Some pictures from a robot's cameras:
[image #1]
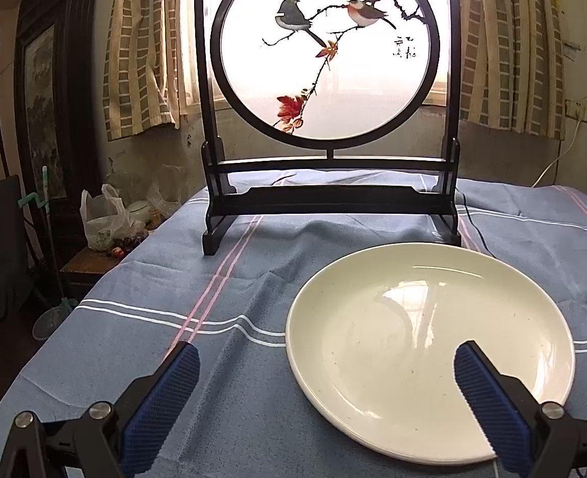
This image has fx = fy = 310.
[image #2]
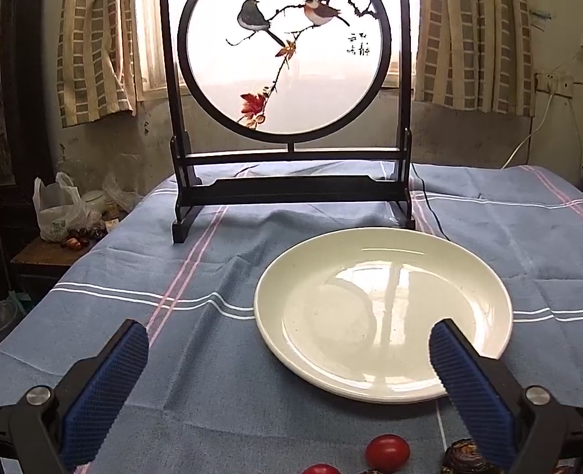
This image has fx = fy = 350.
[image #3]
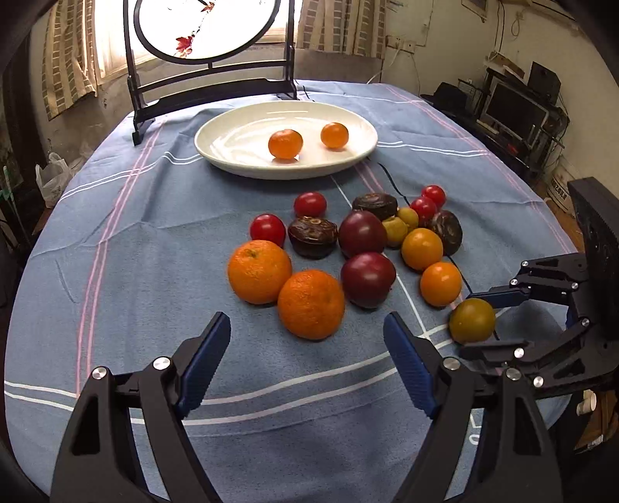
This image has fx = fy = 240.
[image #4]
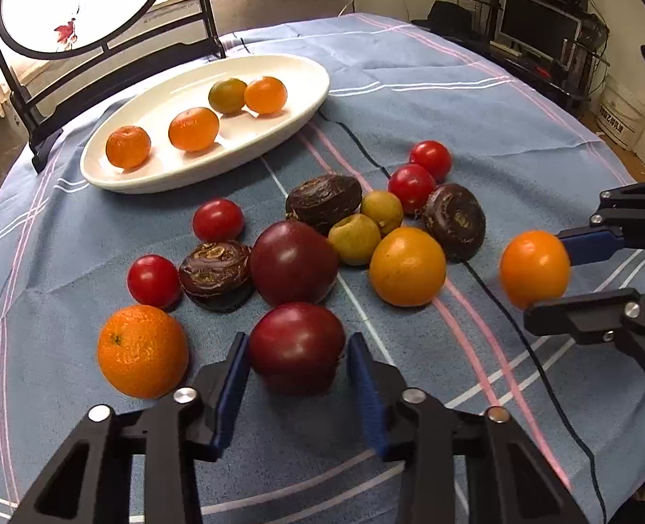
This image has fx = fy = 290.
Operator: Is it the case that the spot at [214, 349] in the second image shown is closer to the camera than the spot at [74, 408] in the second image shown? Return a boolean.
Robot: False
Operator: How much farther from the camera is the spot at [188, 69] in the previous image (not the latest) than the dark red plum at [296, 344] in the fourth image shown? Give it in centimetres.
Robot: 64.7 cm.
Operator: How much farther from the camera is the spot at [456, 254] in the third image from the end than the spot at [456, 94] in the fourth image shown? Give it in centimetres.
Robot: 8.7 cm.
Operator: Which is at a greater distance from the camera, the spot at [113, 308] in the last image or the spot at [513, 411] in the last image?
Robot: The spot at [113, 308] in the last image.
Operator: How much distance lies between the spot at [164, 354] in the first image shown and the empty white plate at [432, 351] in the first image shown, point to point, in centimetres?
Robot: Approx. 24.3 cm.
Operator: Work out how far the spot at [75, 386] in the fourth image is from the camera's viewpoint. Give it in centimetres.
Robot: Approx. 11.2 cm.
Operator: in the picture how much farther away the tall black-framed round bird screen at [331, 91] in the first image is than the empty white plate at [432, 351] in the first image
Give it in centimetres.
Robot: Approx. 14.0 cm.
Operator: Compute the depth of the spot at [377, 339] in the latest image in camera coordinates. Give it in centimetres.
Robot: Approx. 13.1 cm.
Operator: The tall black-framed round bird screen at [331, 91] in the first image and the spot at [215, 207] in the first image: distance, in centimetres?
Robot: Approx. 22.9 cm.
